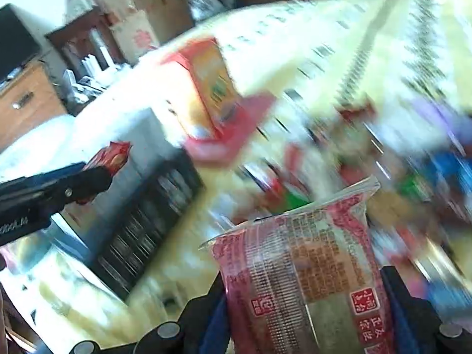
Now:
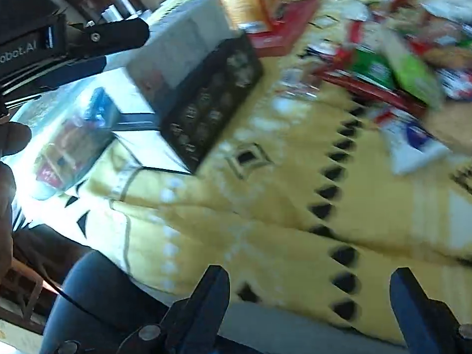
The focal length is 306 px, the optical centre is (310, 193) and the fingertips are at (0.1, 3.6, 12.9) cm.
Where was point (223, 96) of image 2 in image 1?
[155, 221]
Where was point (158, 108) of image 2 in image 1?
[88, 240]
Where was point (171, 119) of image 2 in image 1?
[99, 254]
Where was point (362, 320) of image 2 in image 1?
out of view
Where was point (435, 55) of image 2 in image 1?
[370, 206]
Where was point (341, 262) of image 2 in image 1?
out of view
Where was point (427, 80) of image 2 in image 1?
[353, 245]
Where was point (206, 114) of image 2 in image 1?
[136, 243]
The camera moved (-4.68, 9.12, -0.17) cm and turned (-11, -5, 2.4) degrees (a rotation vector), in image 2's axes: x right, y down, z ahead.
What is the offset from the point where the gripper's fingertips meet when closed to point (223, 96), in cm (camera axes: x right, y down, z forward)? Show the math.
In image 1: (155, 221)
Lens distortion: too large to triangulate
Estimated depth ≈ 32.9 cm
Right of the camera ≈ -10.0 cm
Down from the camera ≈ -11.2 cm
From the fingertips = (right, down, depth) - fingertips = (-10.0, -11.2, 32.9) - (0.1, 3.6, 12.9) = (-10.1, -14.8, 20.0) cm
Between the fingers? no
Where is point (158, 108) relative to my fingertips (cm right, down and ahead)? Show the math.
In image 1: (88, 240)
Lens distortion: too large to triangulate
Estimated depth ≈ 26.7 cm
Right of the camera ≈ -14.9 cm
Down from the camera ≈ -8.4 cm
From the fingertips = (right, down, depth) - fingertips = (-14.9, -8.4, 26.7) - (0.1, 3.6, 12.9) = (-15.0, -12.0, 13.8) cm
Between the fingers? no
